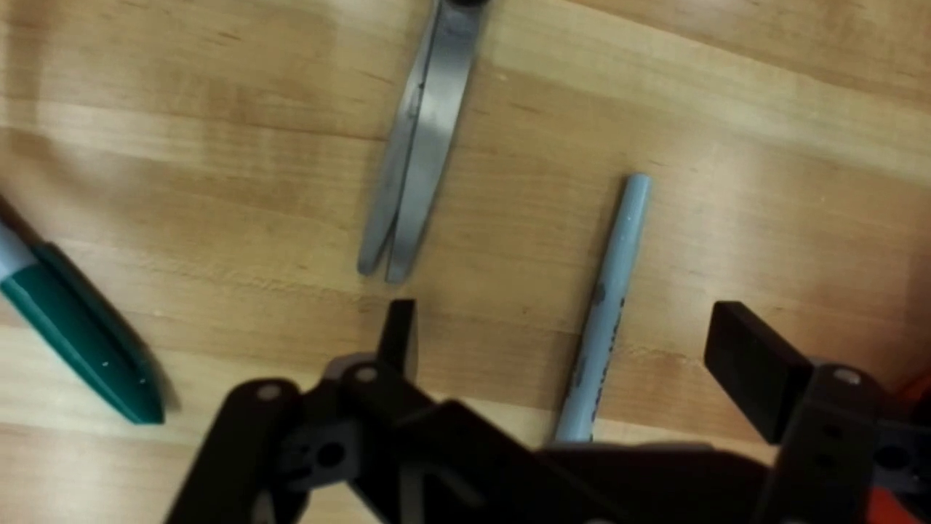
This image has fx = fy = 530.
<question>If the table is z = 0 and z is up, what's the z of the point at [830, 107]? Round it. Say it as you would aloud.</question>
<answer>Zero centimetres.</answer>
